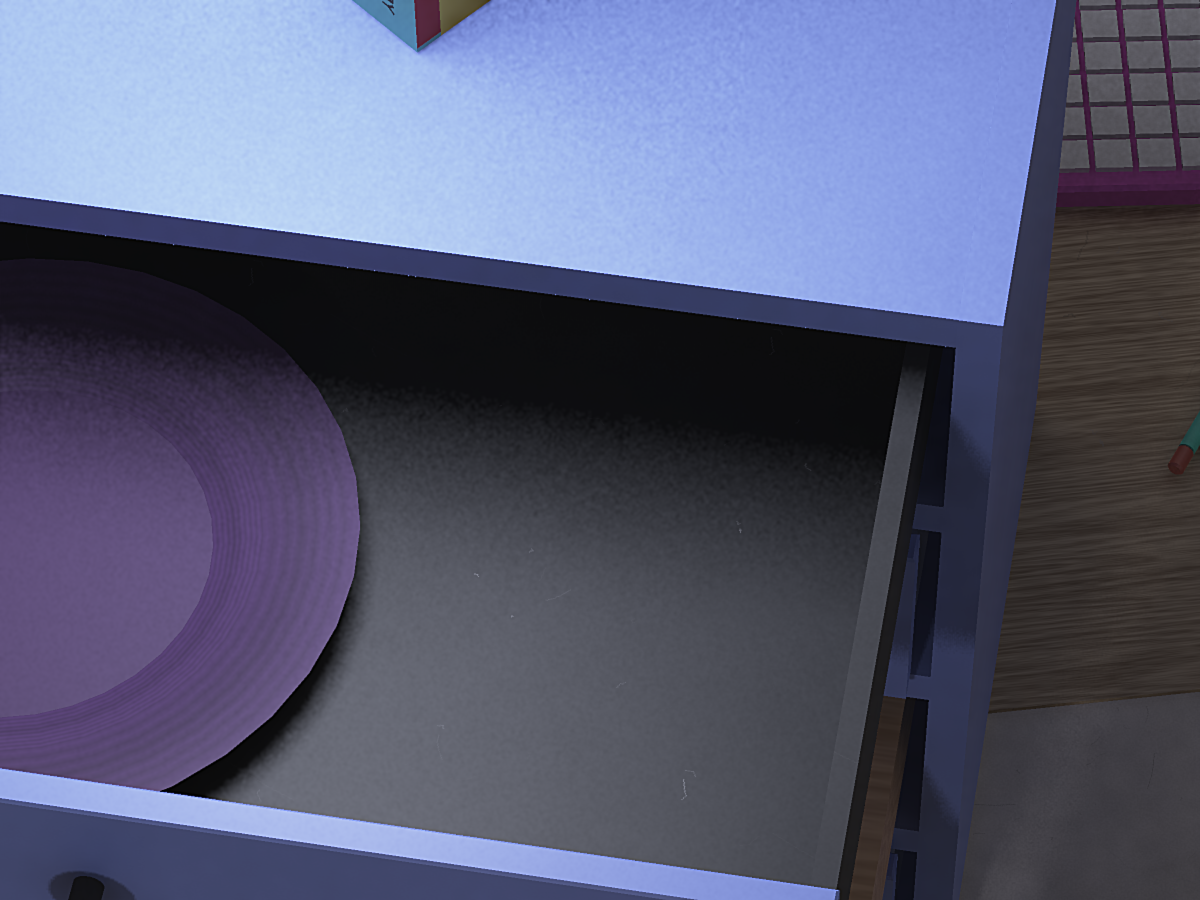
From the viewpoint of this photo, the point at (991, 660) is 1.95 m away.
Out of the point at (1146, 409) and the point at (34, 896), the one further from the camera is the point at (1146, 409).
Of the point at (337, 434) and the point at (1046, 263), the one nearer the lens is the point at (337, 434).
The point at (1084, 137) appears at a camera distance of 2.16 m.
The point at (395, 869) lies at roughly 1.49 m from the camera.
